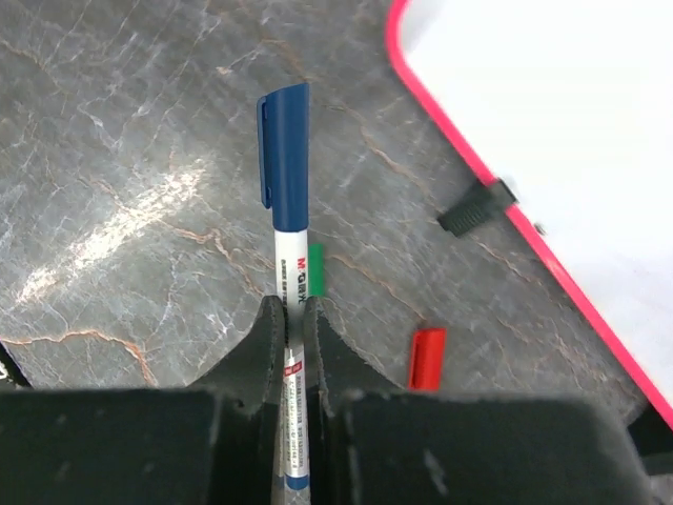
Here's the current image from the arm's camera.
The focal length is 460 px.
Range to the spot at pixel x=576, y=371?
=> The camera is separated from the spot at pixel x=576, y=371 by 24.3 centimetres.
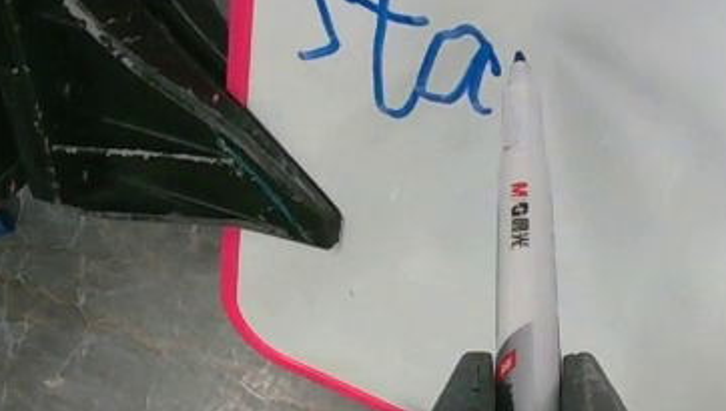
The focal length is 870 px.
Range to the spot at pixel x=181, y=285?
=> The camera is separated from the spot at pixel x=181, y=285 by 35.3 centimetres.
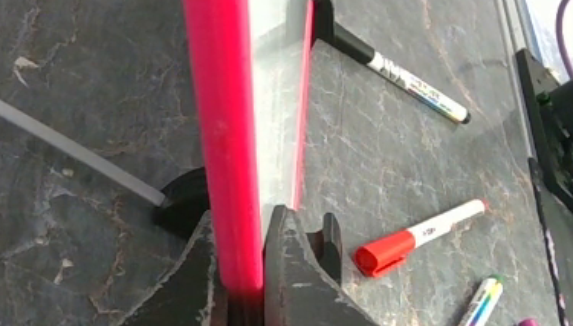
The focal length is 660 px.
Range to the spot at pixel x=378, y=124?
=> The camera is separated from the spot at pixel x=378, y=124 by 37.6 centimetres.
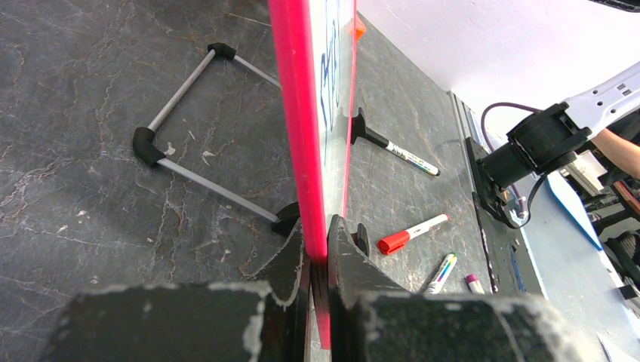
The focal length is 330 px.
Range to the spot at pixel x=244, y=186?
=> The camera is separated from the spot at pixel x=244, y=186 by 22.9 centimetres.
